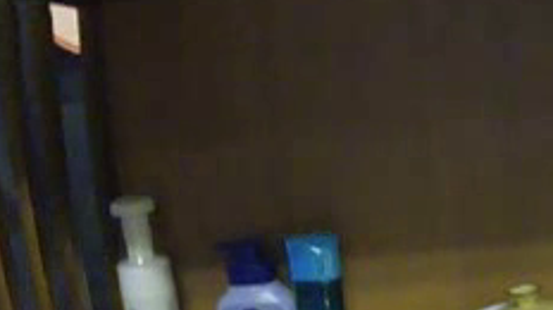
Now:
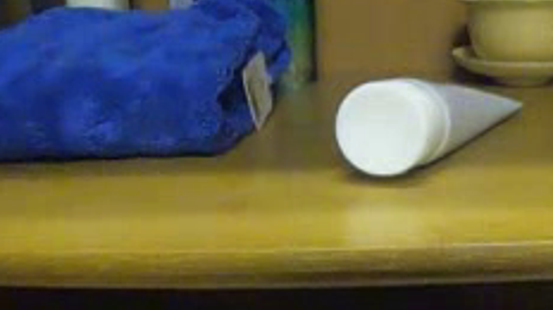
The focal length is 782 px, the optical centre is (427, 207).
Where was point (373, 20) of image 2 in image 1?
out of view
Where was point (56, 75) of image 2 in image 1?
out of view
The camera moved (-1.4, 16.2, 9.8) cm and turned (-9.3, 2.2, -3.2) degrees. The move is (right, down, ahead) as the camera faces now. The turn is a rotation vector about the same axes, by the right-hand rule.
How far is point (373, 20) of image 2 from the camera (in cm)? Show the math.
Same point in image 1: out of view, so can't triangulate
Estimated depth: about 60.2 cm
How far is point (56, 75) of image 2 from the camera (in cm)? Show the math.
Same point in image 1: out of view, so can't triangulate
Estimated depth: about 35.2 cm
